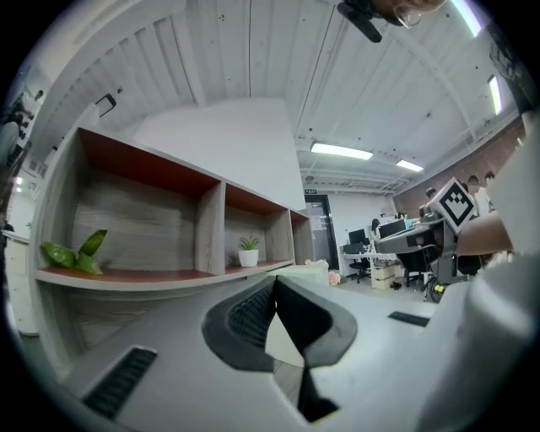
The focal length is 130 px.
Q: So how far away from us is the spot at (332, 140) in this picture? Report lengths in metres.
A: 2.07 m
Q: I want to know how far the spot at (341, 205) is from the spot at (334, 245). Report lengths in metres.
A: 1.31 m
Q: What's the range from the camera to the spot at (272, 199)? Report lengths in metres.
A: 0.44 m
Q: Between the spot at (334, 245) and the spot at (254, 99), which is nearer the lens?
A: the spot at (254, 99)
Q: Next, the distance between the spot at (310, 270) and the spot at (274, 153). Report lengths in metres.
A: 0.94 m
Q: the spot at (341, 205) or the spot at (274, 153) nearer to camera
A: the spot at (274, 153)
